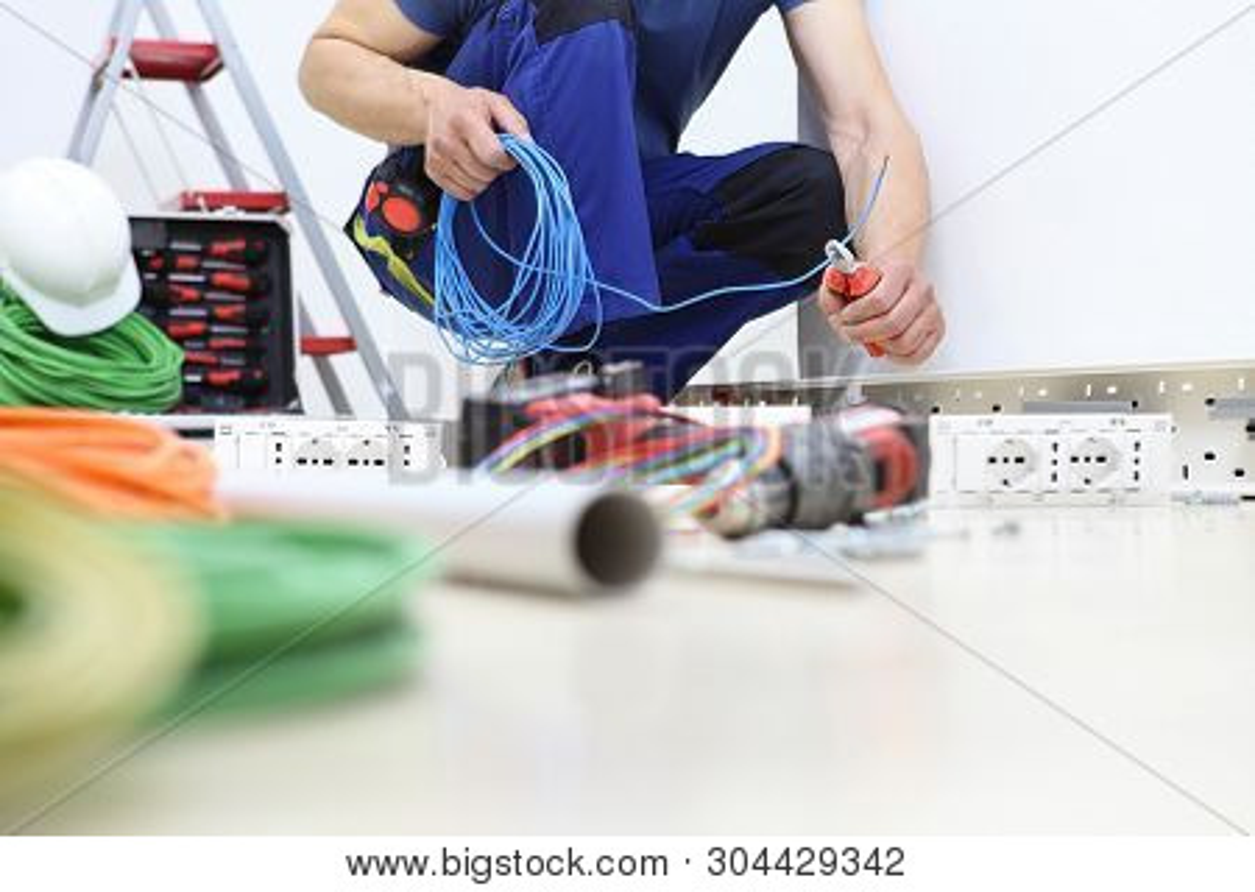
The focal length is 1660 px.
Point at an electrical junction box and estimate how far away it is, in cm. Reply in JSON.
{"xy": [1050, 461], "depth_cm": 156.5}
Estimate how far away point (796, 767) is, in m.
0.890
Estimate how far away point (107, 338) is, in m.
2.110
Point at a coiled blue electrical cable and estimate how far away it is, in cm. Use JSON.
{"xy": [548, 274], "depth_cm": 177.6}
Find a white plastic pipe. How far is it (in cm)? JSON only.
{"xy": [481, 525], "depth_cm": 96.5}
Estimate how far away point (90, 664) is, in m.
0.855
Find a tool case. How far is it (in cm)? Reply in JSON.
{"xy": [224, 308], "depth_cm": 235.9}
